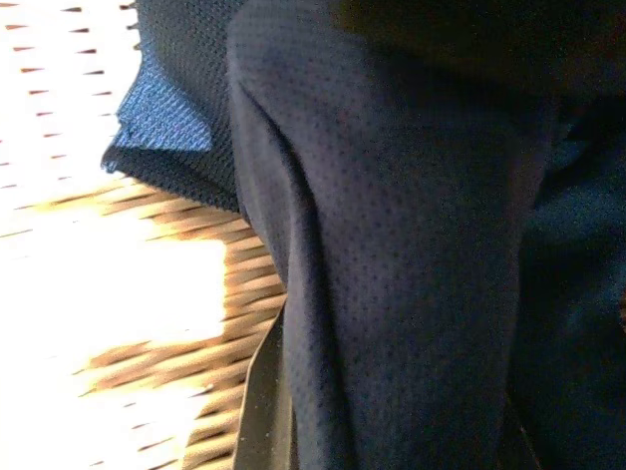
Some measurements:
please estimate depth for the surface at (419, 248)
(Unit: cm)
approximately 6.3 centimeters
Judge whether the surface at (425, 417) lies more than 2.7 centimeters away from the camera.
yes
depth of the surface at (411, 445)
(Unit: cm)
approximately 6.2 centimeters
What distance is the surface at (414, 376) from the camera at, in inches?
approximately 2.4 inches
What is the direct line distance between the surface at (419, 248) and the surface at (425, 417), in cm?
approximately 2.7 centimeters
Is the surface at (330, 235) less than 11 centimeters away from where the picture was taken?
yes
